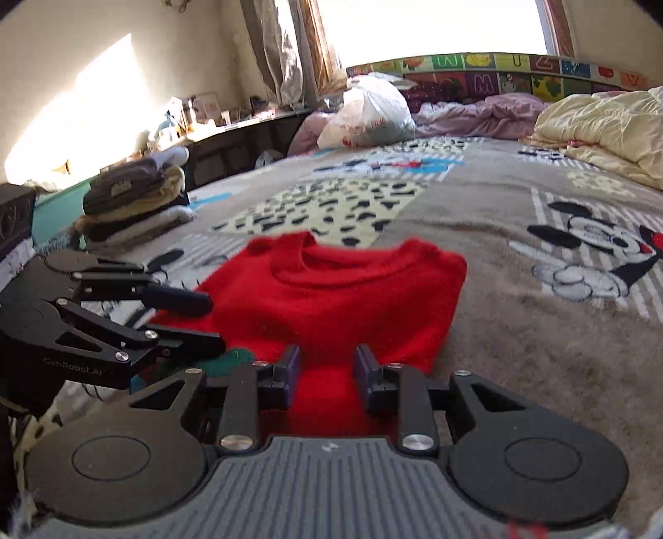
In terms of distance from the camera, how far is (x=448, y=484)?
0.044 m

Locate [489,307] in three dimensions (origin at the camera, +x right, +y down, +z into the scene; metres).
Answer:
(0.119, 0.020, 0.204)

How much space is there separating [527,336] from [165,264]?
428 mm

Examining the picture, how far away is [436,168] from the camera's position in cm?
57.1

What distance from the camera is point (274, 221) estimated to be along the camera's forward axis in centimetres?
44.3

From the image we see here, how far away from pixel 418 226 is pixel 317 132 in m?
1.179

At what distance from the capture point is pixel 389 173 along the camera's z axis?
593mm

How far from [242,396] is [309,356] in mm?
82

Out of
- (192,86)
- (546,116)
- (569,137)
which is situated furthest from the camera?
(192,86)

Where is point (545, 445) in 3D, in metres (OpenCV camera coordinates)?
(0.047, 0.036, 0.047)

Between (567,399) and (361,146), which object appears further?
(361,146)

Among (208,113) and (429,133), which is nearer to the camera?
(429,133)

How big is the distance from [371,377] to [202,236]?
0.439 metres

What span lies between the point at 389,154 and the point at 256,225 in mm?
535

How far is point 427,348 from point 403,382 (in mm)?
66

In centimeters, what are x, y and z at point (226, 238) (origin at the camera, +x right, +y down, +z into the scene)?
(-14.7, -6.1, 43.1)

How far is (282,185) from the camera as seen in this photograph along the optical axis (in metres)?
0.700

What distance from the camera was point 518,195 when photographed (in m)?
0.385

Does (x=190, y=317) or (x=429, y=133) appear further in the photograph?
(x=429, y=133)

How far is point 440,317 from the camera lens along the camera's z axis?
0.514 ft

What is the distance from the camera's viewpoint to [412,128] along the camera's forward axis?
0.988m

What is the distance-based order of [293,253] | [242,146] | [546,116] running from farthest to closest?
1. [242,146]
2. [546,116]
3. [293,253]

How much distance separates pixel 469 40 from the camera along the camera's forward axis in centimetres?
111.9
